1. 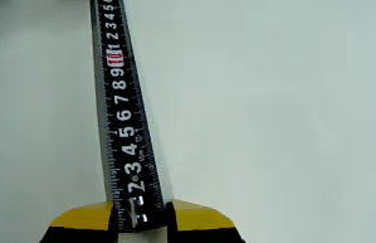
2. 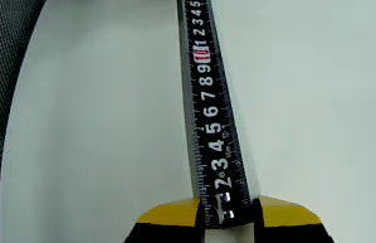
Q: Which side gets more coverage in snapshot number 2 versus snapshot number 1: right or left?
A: left
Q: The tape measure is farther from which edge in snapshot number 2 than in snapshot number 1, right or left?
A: left
